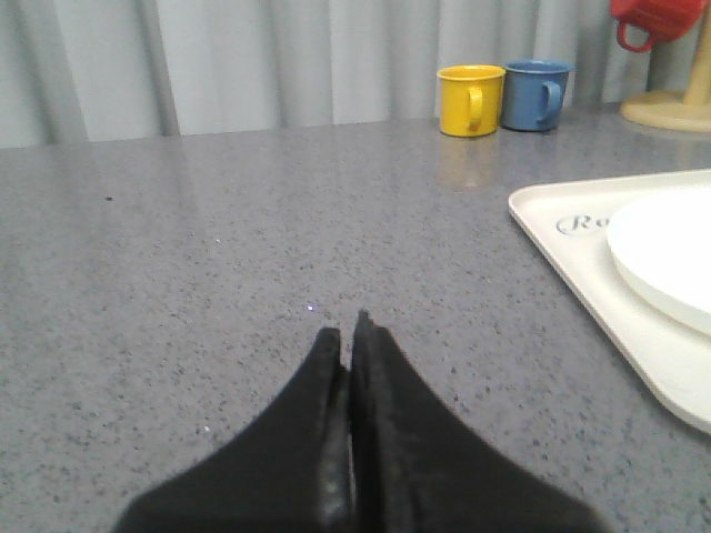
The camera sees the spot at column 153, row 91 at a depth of 68.8cm.
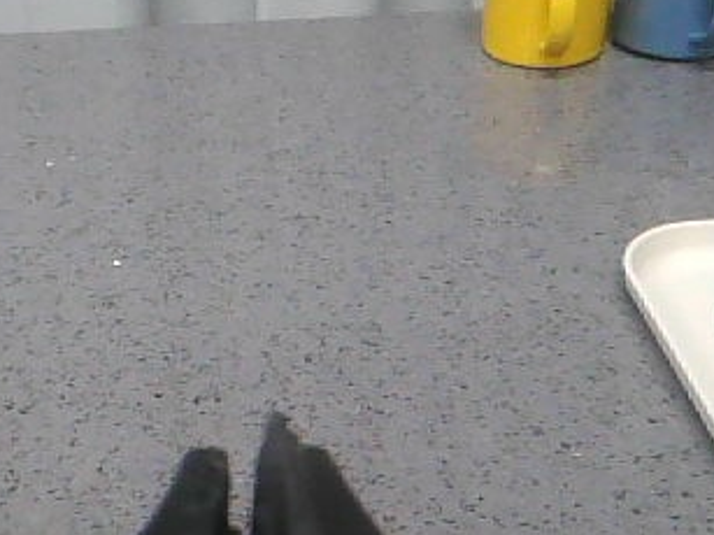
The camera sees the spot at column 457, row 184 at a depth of 52.2cm.
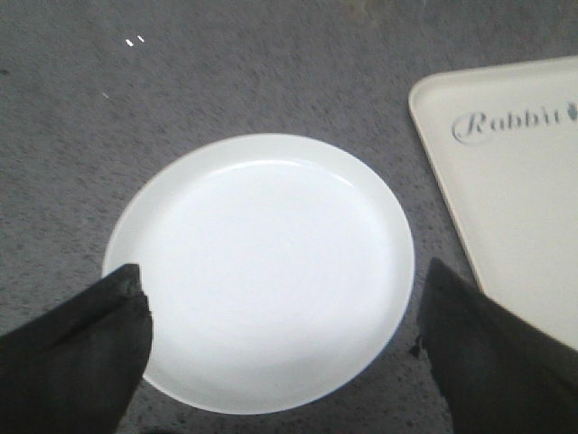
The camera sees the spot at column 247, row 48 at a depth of 41.3cm.
